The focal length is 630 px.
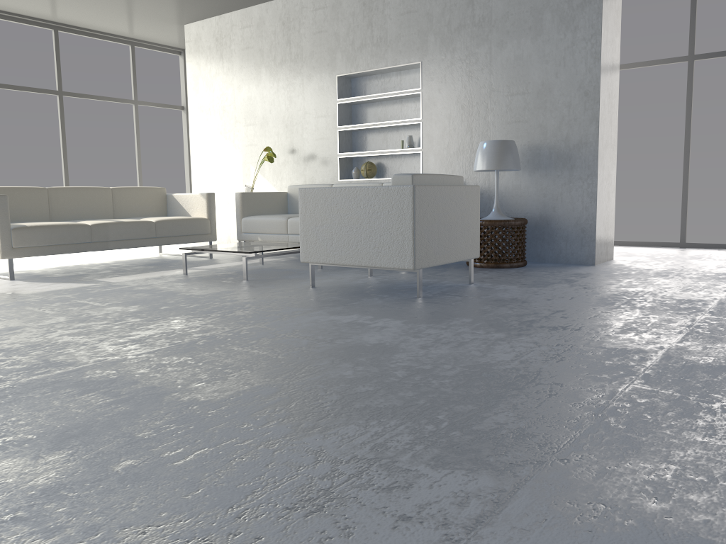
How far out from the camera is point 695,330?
2452 millimetres

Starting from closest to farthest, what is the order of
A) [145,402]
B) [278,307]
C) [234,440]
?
[234,440] < [145,402] < [278,307]

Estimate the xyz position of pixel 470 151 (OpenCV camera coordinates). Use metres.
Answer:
(0.89, -1.00, 5.18)

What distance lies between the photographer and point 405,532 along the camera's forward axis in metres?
1.02

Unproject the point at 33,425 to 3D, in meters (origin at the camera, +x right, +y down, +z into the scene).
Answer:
(-0.80, 0.37, 1.53)

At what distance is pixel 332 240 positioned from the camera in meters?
3.55

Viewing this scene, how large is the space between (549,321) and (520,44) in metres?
2.95

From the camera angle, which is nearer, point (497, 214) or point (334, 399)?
point (334, 399)

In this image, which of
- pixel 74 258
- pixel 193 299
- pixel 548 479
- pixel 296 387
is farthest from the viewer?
pixel 74 258

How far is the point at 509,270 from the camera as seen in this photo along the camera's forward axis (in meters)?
4.47

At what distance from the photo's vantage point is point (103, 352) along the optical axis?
2.26 meters

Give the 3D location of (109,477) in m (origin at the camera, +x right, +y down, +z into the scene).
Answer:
(-0.50, 0.41, 1.24)

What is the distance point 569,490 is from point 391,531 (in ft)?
1.17

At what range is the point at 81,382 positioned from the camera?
1890mm

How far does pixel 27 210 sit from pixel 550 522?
4995 millimetres

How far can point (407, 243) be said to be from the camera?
325cm

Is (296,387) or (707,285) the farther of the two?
(707,285)

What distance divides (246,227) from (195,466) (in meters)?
4.51

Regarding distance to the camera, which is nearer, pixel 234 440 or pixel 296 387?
pixel 234 440

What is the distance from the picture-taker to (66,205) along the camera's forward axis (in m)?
5.22

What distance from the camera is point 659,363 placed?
1.99 metres

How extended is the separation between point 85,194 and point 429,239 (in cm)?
341

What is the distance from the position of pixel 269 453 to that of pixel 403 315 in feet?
5.15
